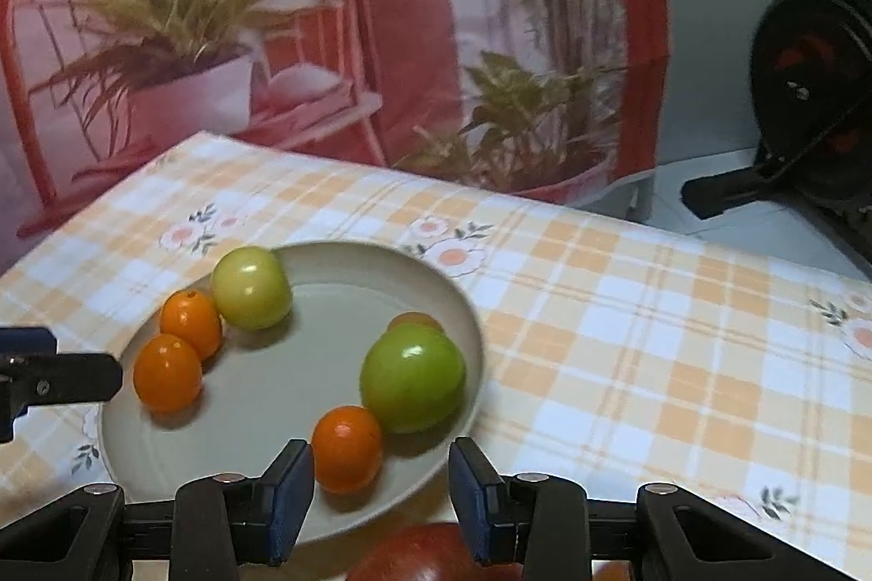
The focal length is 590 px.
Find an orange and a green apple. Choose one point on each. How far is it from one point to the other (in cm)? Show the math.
Orange: pixel (344, 437), depth ≈ 23.2 cm
Green apple: pixel (414, 369), depth ≈ 24.6 cm
Difference across the image ≈ 3.9 cm
Depth difference = 24.6 − 23.2 = 1.4 cm
Distance = √(difference across the image² + depth difference²) = √(3.9² + 1.4²) = 4.1 cm
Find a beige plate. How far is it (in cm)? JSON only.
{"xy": [270, 383], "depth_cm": 30.4}
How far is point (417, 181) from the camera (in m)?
0.46
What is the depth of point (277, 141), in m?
0.68
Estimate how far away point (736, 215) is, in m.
1.14
